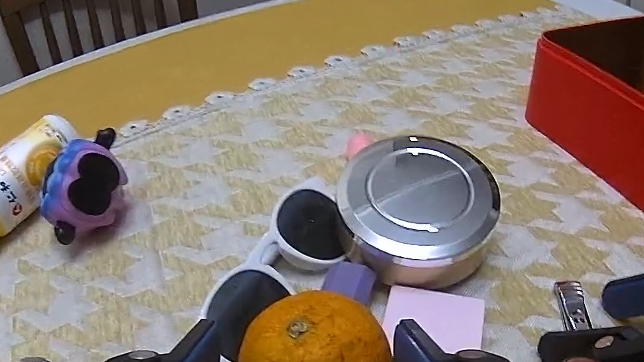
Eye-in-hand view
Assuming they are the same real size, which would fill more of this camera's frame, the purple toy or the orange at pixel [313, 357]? the orange
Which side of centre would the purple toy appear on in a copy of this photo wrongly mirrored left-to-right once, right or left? right
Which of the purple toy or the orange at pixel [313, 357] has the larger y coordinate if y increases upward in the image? the purple toy
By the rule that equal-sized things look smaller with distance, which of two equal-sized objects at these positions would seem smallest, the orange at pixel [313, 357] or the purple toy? the purple toy
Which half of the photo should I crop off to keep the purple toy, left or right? right
